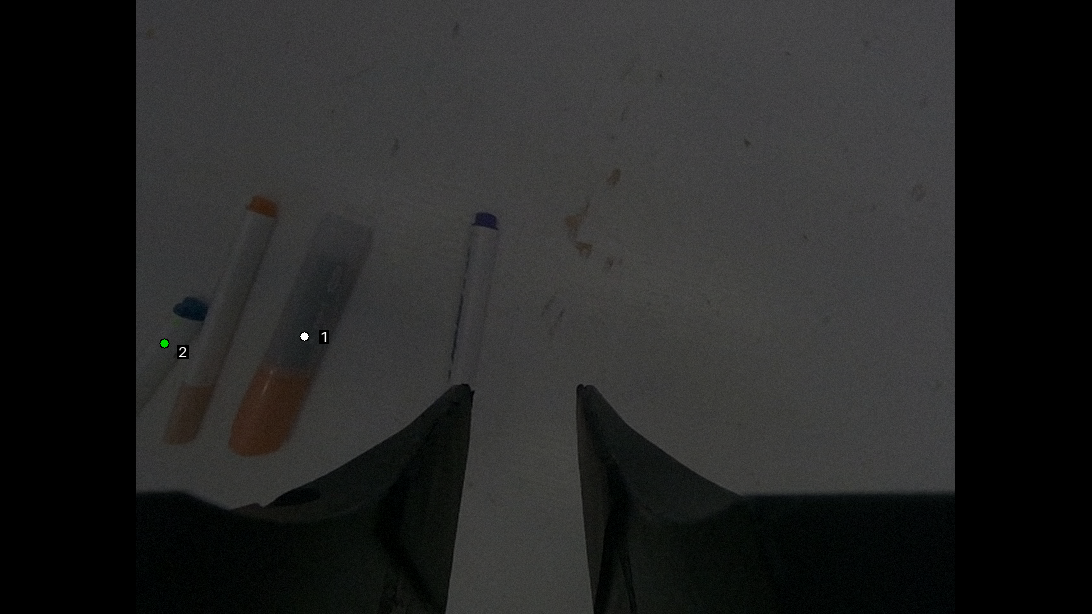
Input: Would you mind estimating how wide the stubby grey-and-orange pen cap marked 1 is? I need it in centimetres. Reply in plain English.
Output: About 2.3 centimetres.
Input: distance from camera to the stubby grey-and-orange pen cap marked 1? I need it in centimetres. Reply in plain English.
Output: About 22.4 centimetres from the camera.
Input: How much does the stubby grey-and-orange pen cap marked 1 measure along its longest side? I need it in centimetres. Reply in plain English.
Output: It comes to about 11.6 centimetres.
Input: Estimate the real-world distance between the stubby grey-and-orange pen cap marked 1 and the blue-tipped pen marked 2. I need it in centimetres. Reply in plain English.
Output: Around 6.7 centimetres.
